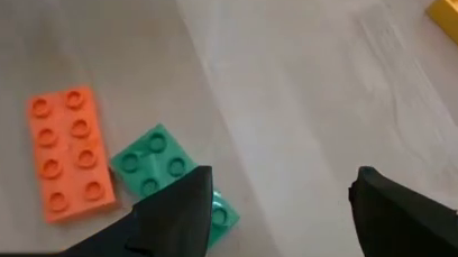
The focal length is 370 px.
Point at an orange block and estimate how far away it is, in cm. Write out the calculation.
Location: (67, 154)
Endpoints: (55, 92), (82, 215)
Span in the image = √((82 - 55)² + (215 - 92)²) = 126 px
Real span ≈ 6.4 cm
Distance = focal length × real span / span in the image = 370 × 6.4 / 126 = 18.8 cm
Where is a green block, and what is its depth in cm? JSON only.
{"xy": [158, 168], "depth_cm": 17.9}
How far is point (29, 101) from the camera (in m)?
0.182
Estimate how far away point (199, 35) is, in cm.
23.0
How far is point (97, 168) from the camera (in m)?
0.176
